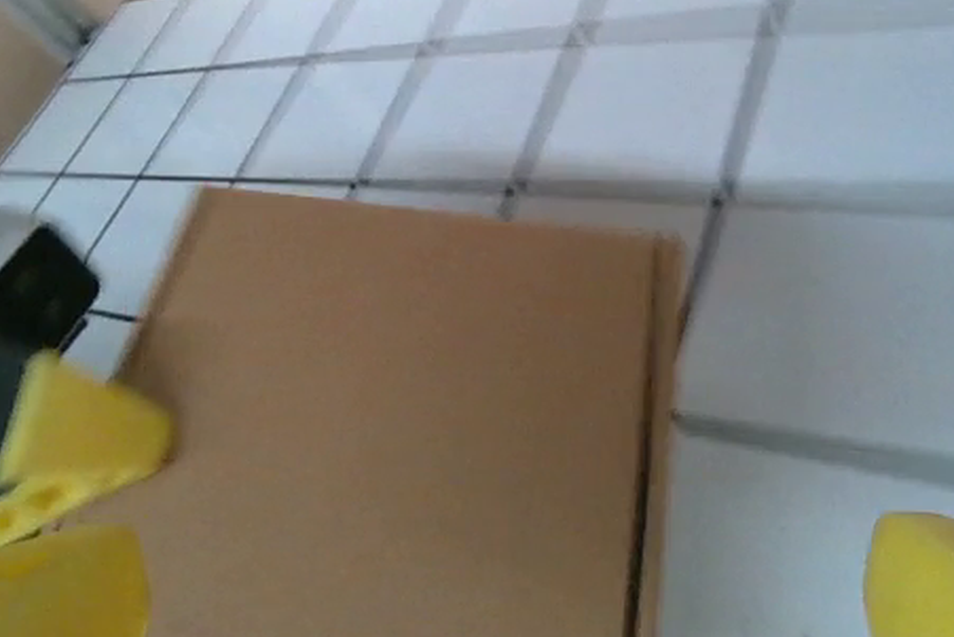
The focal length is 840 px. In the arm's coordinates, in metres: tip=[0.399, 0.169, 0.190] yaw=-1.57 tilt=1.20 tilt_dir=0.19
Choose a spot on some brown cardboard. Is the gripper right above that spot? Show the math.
Brown cardboard: pixel (400, 521)
Where the gripper would land: below the picture
Gap right in the picture ≈ -0.068 m
Gap up in the picture ≈ 0.048 m
Picture right, in the arm's axes = (cos(yaw), sin(yaw)) = (cos(-1.57), sin(-1.57)) = (0.001, -1.000)
Picture up, in the arm's axes = (-sin(yaw), cos(yaw)) = (1.000, 0.001)
Move = gap right · picture right + gap up · picture up = -0.068 · (0.001, -1.000) + 0.048 · (1.000, 0.001) = (0.048, 0.068) m
Target = tip + move = (0.399, 0.169) + (0.048, 0.068) = (0.447, 0.237) m
Length of the move = √(0.048² + 0.068²) = 0.083 m
Lined up (within 0.02 m)? 0.083 ≥ 0.02, so no
